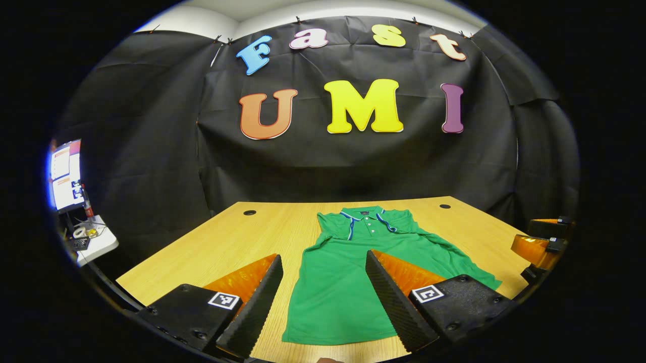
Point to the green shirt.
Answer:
(348, 282)

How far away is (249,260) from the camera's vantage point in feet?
1.101

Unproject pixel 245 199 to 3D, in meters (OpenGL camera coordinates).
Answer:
(-0.436, -0.104, -0.840)

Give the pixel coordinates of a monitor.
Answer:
[65,174]

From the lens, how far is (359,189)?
797 mm

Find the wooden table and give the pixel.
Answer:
(227, 242)

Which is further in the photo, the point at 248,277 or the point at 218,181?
the point at 218,181

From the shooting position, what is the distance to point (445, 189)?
2.362 feet

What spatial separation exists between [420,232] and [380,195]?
41.7 cm

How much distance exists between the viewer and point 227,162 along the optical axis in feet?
2.591

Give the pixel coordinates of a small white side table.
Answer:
(96, 242)

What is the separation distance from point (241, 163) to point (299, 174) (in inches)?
13.09

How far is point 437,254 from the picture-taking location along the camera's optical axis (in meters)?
0.273

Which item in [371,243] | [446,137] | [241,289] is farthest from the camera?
[446,137]

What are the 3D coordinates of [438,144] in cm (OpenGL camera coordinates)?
(62.2, 23.6, -67.8)

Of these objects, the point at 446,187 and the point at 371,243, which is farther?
the point at 446,187

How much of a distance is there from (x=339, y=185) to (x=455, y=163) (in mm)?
673

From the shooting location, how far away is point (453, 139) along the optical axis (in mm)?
635

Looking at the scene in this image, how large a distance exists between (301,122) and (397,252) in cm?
72.7

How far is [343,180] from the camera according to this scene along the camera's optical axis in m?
0.792

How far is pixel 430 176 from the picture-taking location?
736 millimetres
